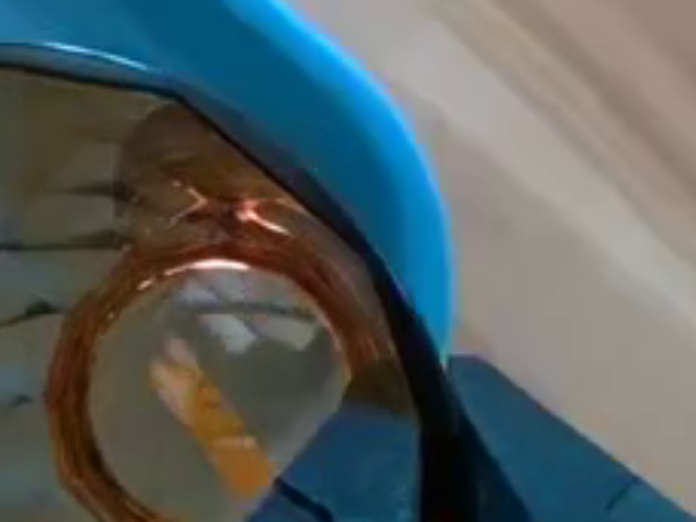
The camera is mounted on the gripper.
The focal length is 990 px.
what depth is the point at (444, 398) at 9.4 centimeters.
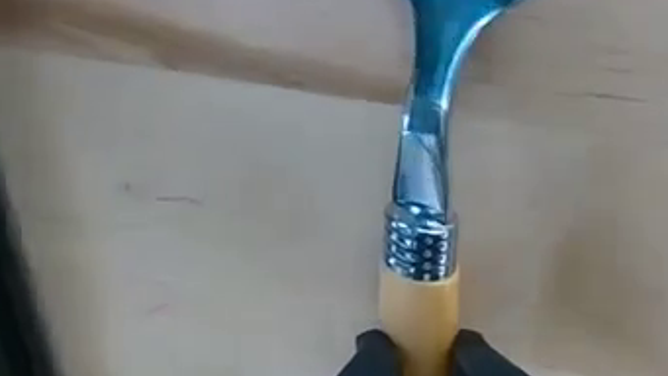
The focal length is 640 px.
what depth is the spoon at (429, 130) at 9.0 centimeters.
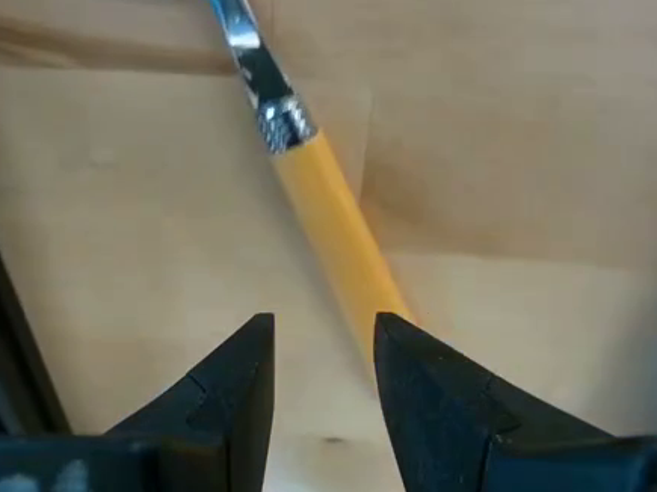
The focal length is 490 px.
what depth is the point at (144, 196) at 13.0 centimeters.
